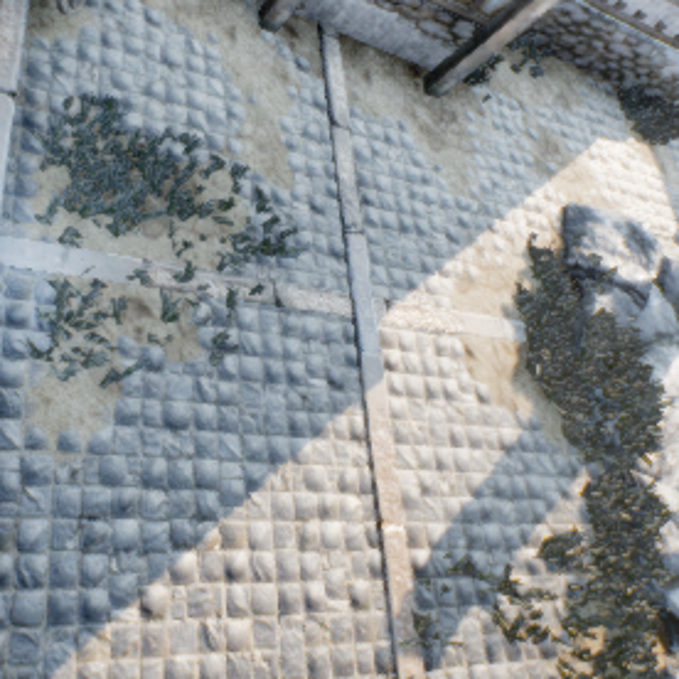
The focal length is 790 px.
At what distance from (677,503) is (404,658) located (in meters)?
4.44

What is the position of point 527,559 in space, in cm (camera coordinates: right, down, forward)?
(187, 219, 897)

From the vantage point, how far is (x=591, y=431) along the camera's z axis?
9951mm

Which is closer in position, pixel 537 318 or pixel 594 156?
pixel 537 318

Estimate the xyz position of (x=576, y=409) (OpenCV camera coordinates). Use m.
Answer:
(2.68, 0.72, 9.85)

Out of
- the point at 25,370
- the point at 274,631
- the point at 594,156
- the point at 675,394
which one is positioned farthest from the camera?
the point at 594,156

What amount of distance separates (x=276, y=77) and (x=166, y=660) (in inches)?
246

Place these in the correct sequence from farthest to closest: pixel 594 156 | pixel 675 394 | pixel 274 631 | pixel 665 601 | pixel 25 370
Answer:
1. pixel 594 156
2. pixel 675 394
3. pixel 665 601
4. pixel 274 631
5. pixel 25 370

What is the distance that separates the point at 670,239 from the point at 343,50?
573cm

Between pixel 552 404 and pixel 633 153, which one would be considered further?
pixel 633 153

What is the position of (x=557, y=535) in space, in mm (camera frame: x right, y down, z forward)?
(2242, 1989, 9239)

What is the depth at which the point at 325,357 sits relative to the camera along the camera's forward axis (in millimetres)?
8244

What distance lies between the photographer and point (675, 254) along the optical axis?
464 inches

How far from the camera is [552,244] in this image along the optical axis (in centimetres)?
1107

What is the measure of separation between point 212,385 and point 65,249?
1850 millimetres

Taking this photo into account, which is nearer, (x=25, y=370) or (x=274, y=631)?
(x=25, y=370)

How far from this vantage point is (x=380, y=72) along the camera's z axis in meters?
10.2

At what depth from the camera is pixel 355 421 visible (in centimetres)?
822

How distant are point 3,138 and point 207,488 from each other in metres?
3.63

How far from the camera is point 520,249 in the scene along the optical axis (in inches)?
419

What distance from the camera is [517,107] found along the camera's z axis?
38.6ft

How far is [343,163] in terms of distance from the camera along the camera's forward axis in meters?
9.20

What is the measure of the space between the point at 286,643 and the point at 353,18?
23.7ft
